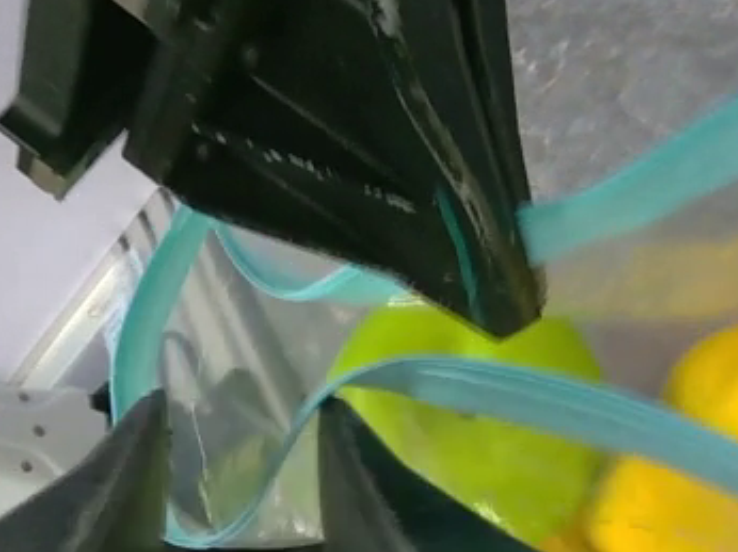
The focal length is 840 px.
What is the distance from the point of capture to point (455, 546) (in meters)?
0.083

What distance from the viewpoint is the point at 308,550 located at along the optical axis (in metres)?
0.469

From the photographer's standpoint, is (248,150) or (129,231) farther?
(129,231)

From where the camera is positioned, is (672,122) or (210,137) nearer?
(210,137)

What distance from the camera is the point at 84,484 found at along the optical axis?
9.8cm

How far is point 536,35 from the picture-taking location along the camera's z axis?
1.610 ft

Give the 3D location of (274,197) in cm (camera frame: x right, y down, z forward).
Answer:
(-1.9, -1.5, 16.2)

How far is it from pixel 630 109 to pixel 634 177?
30.6 centimetres

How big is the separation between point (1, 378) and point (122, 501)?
0.741 metres

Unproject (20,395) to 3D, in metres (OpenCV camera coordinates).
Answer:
(-0.159, 0.055, 0.363)

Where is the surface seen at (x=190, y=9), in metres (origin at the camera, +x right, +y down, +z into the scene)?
(-0.025, -0.038, 0.116)

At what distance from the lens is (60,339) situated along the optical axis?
73.2cm

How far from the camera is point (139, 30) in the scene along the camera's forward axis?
13.8 centimetres

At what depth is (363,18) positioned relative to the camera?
12.8cm

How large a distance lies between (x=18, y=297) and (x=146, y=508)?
0.679m

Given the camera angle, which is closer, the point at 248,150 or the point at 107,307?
the point at 248,150

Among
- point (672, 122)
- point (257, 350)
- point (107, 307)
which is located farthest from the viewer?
point (107, 307)

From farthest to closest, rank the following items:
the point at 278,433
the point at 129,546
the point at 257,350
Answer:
1. the point at 257,350
2. the point at 278,433
3. the point at 129,546

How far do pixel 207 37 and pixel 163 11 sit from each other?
12mm

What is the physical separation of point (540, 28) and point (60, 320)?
19.04 inches

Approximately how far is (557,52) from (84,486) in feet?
1.411

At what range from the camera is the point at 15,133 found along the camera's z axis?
13.6 centimetres

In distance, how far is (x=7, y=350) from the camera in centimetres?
74.2
